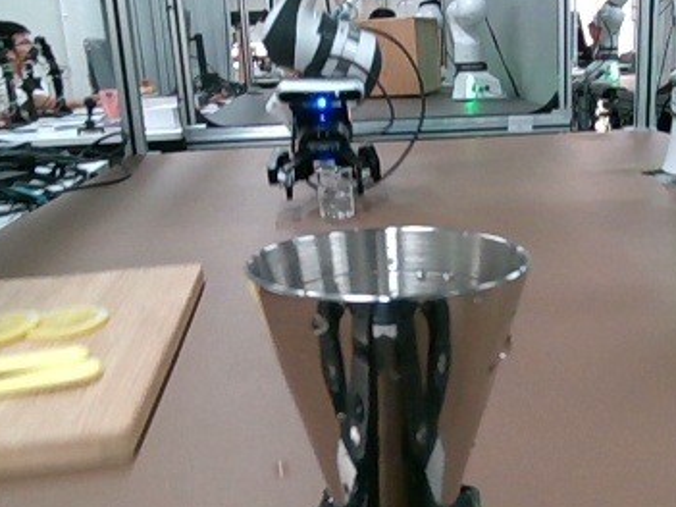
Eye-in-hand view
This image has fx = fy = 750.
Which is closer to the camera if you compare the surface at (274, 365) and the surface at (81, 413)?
The surface at (81, 413)

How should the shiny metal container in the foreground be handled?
Keep it upright and hold it gently but firmly by its sides, as it has a wide open top and a smooth surface.

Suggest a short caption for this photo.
Robot arms preparing a drink

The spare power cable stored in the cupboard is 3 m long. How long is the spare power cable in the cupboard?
The spare power cable is 3 m long.

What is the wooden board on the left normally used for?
It is normally used as a surface for cutting and preparing food.

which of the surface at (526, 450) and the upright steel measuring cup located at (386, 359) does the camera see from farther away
The surface at (526, 450)

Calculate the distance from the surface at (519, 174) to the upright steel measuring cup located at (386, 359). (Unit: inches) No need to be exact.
About 45 inches

